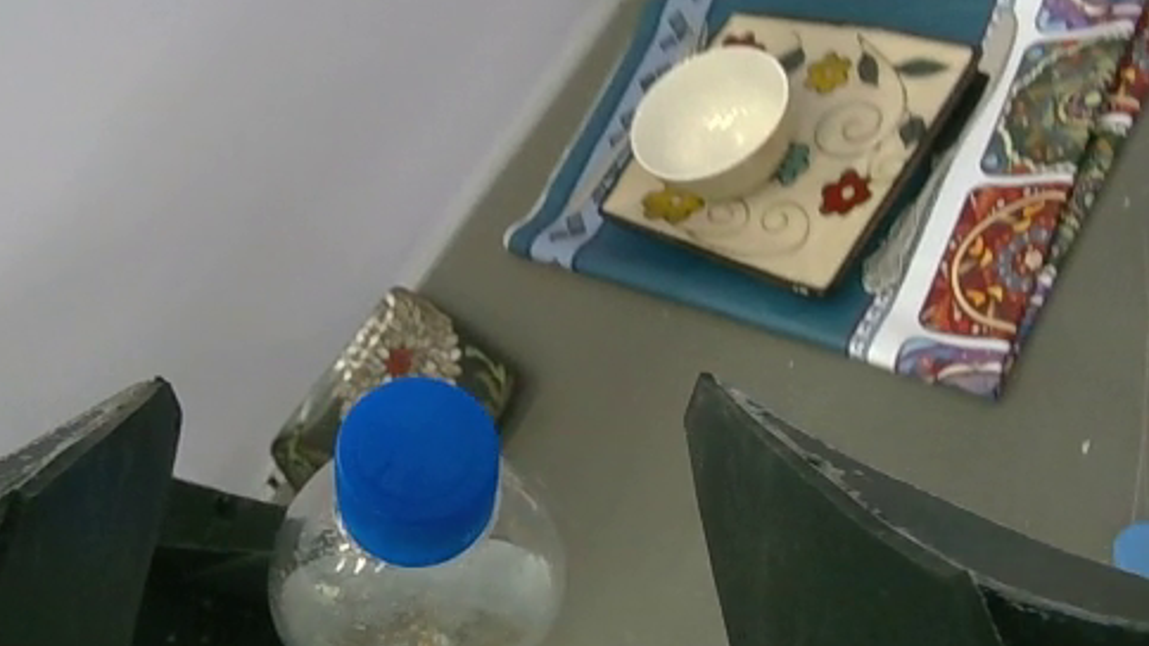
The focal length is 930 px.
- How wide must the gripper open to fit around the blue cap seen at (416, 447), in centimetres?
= 3.0
